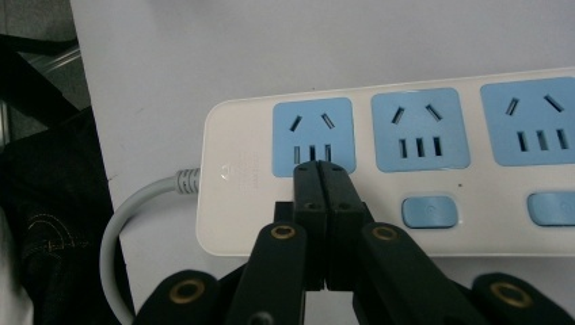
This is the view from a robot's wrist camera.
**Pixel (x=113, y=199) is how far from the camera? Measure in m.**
Around 0.169 meters.

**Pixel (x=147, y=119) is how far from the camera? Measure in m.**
Around 0.181 meters.

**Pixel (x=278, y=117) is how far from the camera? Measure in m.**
Around 0.130 meters.

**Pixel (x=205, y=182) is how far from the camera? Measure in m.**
Around 0.129 meters.

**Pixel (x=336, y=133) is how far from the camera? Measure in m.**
Around 0.123 meters.

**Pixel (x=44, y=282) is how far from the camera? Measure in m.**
Around 0.243 meters.

